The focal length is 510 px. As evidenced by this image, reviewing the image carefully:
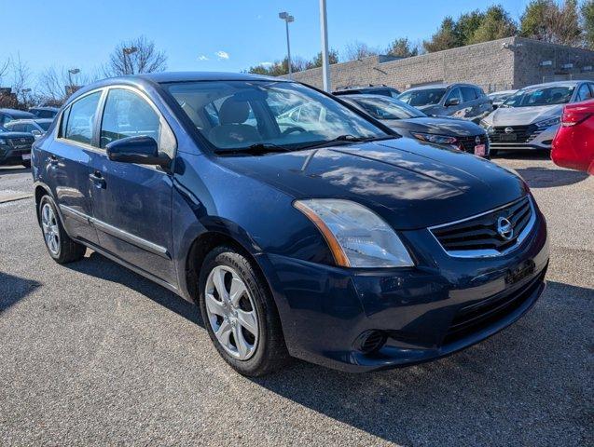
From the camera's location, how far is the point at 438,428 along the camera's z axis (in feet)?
7.30

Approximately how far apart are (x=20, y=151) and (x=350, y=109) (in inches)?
505

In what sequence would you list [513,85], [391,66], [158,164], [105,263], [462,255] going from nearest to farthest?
1. [462,255]
2. [158,164]
3. [105,263]
4. [513,85]
5. [391,66]

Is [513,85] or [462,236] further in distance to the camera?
[513,85]

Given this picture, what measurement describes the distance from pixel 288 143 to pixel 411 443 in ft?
5.99

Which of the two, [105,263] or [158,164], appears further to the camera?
[105,263]

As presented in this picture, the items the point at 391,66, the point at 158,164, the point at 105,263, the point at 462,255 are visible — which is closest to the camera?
the point at 462,255

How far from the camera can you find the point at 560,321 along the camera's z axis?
10.3 feet

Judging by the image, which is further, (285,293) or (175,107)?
(175,107)

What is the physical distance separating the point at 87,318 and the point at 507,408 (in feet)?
9.21

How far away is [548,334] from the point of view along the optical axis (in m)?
2.98

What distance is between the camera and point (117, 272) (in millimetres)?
4629

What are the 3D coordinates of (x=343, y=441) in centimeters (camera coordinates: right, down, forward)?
(20, 95, 220)

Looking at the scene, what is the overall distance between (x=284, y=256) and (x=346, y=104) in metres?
2.18

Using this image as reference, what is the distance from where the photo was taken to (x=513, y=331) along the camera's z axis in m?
3.03

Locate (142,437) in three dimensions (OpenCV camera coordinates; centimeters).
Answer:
(-71, 98, 232)

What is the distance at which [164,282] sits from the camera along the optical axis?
10.6 ft

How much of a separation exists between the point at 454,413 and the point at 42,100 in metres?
42.6

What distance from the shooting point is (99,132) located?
3861mm

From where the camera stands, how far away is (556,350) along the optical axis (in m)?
2.80

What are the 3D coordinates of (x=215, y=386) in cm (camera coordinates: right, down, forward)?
(-43, 86, 269)

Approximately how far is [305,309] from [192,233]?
854mm

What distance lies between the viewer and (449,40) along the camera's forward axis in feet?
185
